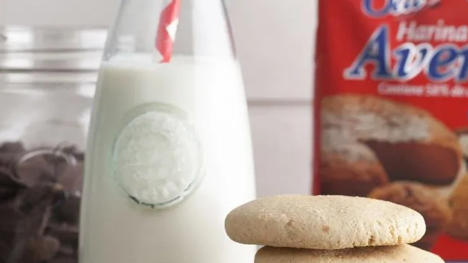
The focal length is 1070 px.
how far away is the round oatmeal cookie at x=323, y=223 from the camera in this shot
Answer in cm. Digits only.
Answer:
37.2
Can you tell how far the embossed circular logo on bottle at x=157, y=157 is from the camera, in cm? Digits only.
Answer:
40.7
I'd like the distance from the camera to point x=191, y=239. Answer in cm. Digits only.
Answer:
41.0
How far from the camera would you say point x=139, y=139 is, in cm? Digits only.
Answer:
40.8
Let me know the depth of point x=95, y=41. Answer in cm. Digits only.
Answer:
46.2
